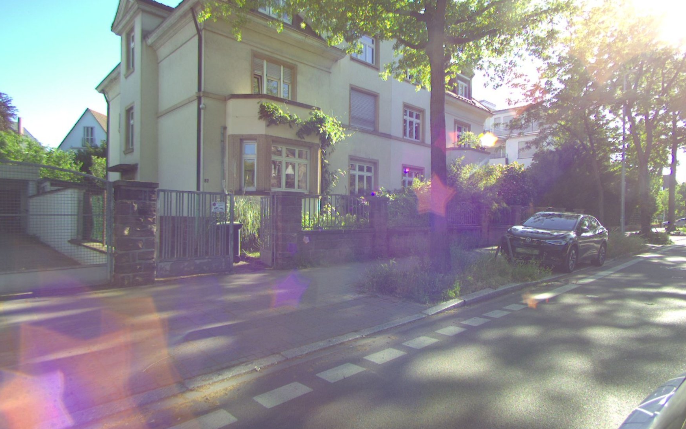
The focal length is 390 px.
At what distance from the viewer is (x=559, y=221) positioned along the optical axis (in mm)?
11534

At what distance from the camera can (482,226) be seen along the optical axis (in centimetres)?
1593

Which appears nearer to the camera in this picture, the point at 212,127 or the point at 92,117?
the point at 212,127

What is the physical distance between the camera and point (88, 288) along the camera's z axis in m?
6.59

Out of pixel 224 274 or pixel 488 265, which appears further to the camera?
pixel 488 265

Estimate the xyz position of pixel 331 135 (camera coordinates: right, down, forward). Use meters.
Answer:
(-0.45, -3.00, 15.34)

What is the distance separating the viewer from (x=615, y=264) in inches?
489

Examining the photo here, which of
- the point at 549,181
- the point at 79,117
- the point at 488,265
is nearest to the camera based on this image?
the point at 488,265

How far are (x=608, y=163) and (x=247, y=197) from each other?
1119 inches

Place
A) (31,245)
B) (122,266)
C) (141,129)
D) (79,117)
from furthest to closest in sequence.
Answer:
(79,117) > (141,129) > (31,245) > (122,266)

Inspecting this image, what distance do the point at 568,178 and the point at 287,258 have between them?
23755 millimetres

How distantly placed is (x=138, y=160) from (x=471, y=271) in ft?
44.7

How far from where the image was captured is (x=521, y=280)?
28.2 ft

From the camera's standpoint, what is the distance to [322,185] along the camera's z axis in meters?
16.7

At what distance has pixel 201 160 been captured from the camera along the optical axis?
1308cm

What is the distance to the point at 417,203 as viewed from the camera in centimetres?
1261

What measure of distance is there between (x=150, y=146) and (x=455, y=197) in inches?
486

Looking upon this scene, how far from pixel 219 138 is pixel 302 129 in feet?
9.63

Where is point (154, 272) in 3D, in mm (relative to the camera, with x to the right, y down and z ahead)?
(-3497, 1024, 7160)

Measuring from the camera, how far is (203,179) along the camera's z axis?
13043 mm

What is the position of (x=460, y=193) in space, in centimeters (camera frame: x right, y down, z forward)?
(440, -75, 1473)

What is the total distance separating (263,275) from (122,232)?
2722mm

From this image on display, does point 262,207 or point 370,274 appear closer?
point 370,274
